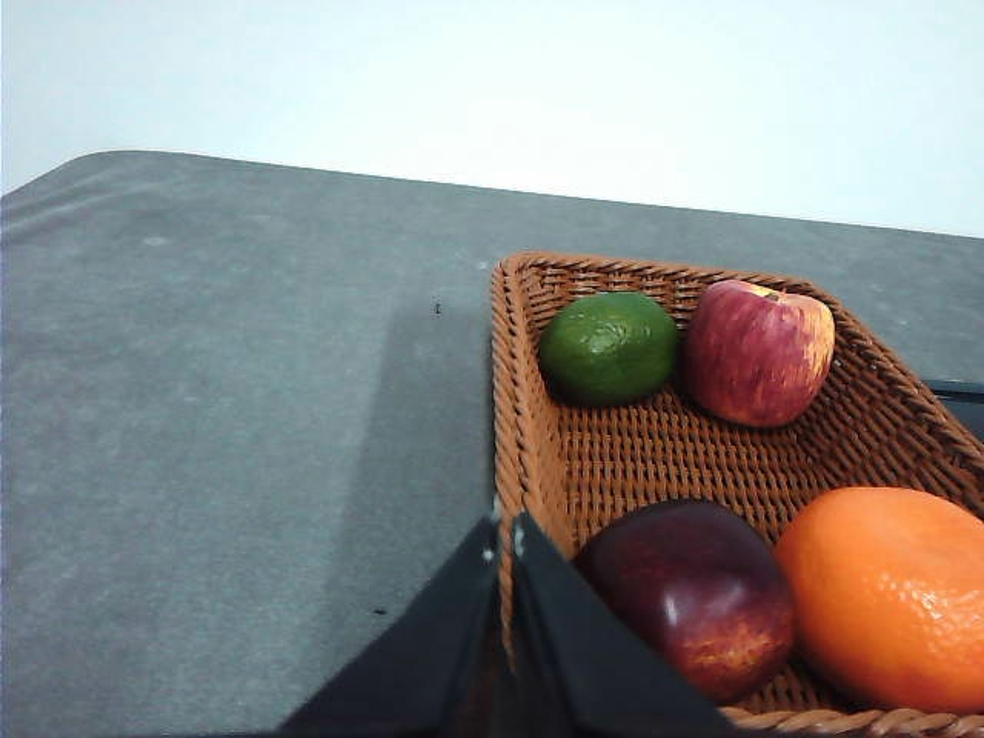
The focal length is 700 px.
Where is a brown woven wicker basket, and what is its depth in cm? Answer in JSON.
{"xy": [578, 468], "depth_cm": 32.5}
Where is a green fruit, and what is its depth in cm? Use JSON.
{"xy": [609, 345], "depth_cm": 33.9}
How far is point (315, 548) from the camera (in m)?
0.280
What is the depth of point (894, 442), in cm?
31.4
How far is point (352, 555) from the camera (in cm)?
27.8
